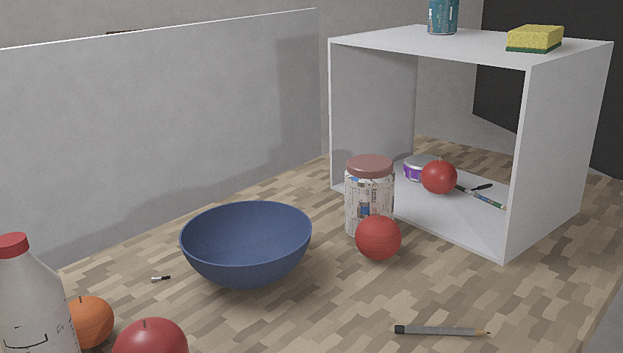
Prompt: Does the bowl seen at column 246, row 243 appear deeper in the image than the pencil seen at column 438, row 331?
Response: Yes

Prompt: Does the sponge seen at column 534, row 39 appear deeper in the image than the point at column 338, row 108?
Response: No

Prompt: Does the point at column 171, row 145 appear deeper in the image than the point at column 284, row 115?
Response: No

